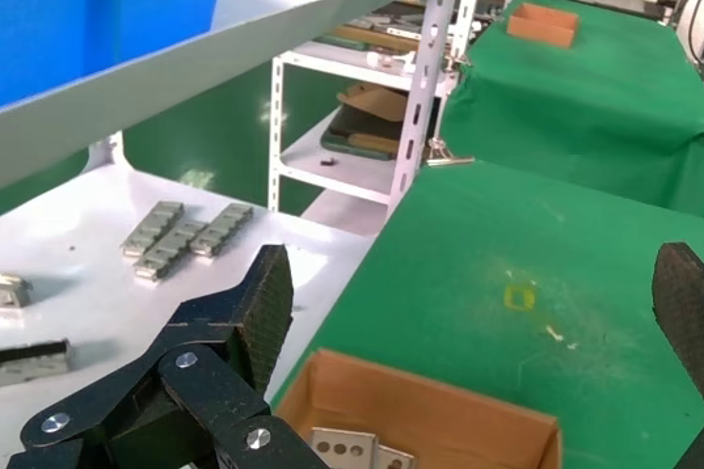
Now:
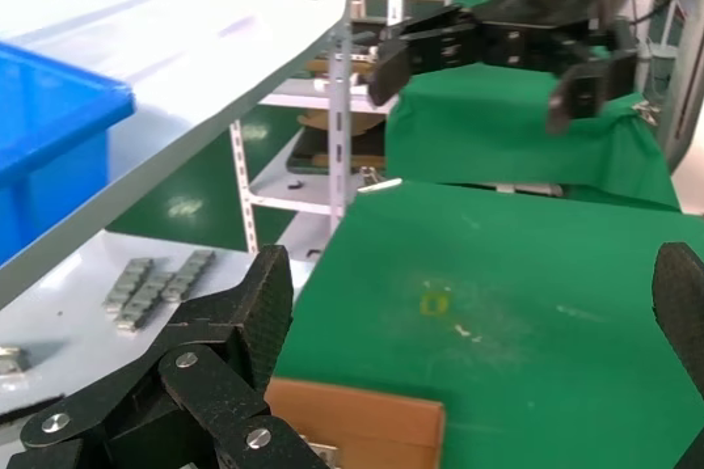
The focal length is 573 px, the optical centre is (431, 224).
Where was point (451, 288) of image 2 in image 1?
[538, 283]
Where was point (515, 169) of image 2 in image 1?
[577, 175]
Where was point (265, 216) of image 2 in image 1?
[291, 189]
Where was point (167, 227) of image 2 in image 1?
hidden
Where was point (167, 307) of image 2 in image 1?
[194, 260]
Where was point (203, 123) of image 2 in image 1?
[324, 2]
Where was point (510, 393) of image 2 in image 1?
[619, 417]
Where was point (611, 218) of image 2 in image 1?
out of view
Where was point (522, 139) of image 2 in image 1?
[585, 144]
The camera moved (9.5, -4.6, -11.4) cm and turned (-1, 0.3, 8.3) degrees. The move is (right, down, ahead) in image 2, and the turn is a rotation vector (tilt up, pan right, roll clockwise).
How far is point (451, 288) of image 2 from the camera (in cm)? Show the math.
In image 1: (538, 283)
Lens distortion: small
With the camera's turn undone = (538, 283) rotated by (1, -0.3, -8.3) degrees = (541, 257)
Shift in x = 541 - 451 = 90 px
Pixels from centre = 541 - 431 = 110 px
Depth = (focal length * move right - pixels from centre * move ahead) / shift = (573 * 9.5 - 110 * (-11.4)) / 90 = (5443.5 - (-1254)) / 90 = 6697.5 / 90 = 74.4 cm
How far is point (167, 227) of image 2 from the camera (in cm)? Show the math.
In image 1: hidden, so can't triangulate
Estimated depth ≈ 223.1 cm
